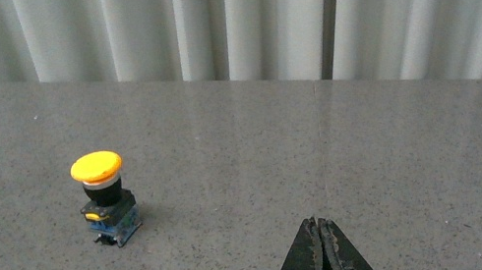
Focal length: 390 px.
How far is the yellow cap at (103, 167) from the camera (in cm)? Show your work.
Actual size: about 3.8 cm
Endpoints: (72, 167), (120, 167)
Size in the image = 120 - 72 = 48 px
Distance = focal length * actual size / size in the image = 390 * 3.8 / 48 = 30.9 cm
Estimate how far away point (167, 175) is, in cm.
42.9
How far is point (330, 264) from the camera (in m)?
0.079
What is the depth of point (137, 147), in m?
0.481
